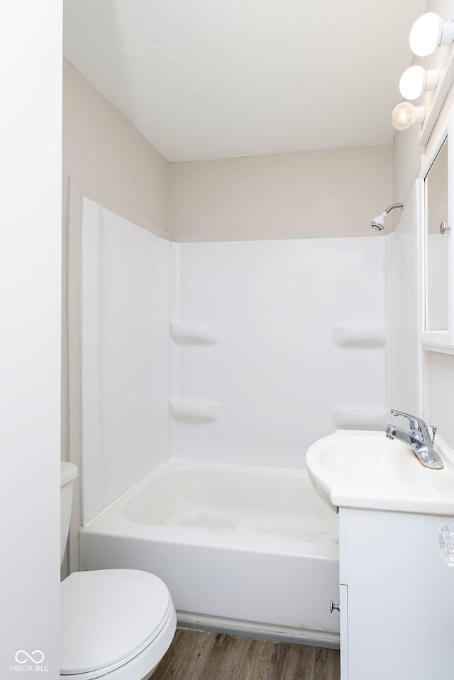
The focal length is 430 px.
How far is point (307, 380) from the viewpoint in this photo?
274 cm

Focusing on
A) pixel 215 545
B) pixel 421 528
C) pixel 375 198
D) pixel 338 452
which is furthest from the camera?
pixel 375 198

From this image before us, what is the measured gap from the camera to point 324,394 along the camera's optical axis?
2715 millimetres

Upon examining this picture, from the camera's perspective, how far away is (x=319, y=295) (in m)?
2.72

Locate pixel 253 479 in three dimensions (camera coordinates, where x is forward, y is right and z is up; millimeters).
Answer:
(2699, 167, -875)

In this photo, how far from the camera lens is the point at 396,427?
57.6 inches

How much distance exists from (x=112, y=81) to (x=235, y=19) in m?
0.70

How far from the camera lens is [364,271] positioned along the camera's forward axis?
266 cm

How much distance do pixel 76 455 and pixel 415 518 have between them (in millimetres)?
1467

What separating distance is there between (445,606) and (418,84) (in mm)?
1508

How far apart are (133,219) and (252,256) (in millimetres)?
799

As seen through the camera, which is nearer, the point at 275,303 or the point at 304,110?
the point at 304,110

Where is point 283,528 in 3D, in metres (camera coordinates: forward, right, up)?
(2.49, 0.33, -1.09)

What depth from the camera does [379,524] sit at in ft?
3.68

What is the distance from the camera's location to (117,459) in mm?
2271

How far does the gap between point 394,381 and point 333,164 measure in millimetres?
1391

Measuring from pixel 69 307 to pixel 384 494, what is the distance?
1474mm

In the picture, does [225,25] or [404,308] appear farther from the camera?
[404,308]

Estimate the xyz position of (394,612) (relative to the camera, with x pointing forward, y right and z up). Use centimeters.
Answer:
(110, 43, -70)

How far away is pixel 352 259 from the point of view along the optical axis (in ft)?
8.78

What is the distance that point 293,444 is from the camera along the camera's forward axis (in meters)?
2.74

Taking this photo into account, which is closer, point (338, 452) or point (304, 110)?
point (338, 452)

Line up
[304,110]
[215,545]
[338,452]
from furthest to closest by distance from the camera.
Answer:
[304,110] > [215,545] > [338,452]
